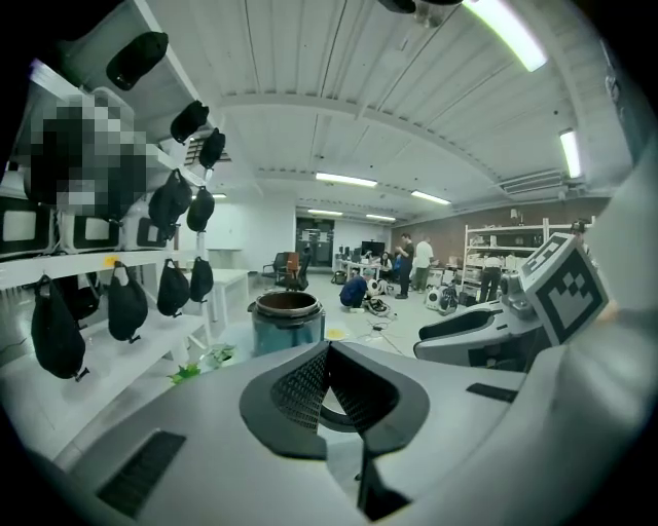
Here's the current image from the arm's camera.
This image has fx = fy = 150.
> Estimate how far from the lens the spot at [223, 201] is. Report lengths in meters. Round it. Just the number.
4.00
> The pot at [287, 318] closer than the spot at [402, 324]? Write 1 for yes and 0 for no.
1
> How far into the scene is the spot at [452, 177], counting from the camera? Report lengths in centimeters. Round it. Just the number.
261
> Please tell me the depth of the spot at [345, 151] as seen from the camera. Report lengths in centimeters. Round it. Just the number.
247
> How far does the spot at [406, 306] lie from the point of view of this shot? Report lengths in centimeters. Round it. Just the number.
306
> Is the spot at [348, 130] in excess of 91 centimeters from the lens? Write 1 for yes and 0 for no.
1
